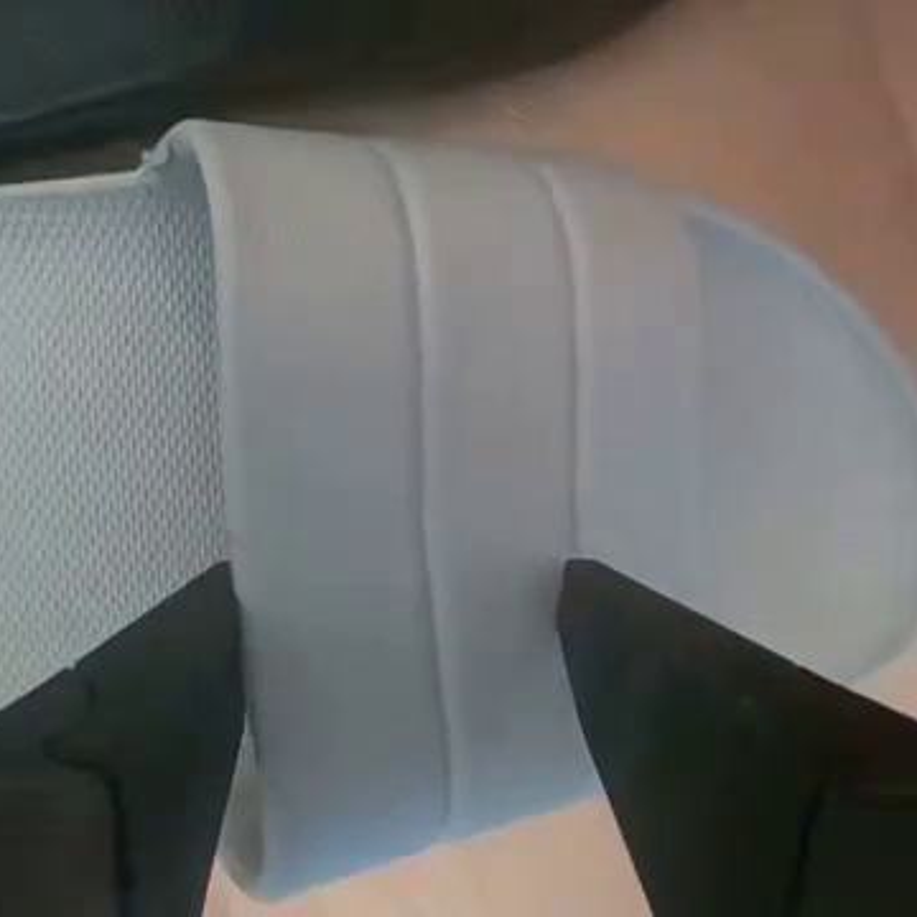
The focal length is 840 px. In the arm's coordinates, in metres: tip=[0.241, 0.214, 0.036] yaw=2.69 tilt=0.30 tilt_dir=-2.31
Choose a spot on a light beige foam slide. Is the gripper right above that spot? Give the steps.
Light beige foam slide: at (375, 459)
Where the gripper would land: (425, 595)
Offset right in the image: about -0.006 m
Offset up in the image: about 0.018 m
Image right, in the arm's axes = (cos(yaw), sin(yaw)) = (cos(2.69), sin(2.69)) = (-0.900, 0.436)
Image up, in the arm's axes = (-sin(yaw), cos(yaw)) = (-0.436, -0.900)
Move = offset right * image right + offset up * image up = -0.006 * (-0.900, 0.436) + 0.018 * (-0.436, -0.900) = (-0.002, -0.019) m
Target = tip + move = (0.241, 0.214) + (-0.002, -0.019) = (0.239, 0.195) m
Distance to move = sqrt((-0.002)^2 + (-0.019)^2) = 0.019 m
Lined up (within 0.02 m)? 0.019 < 0.02, so yes
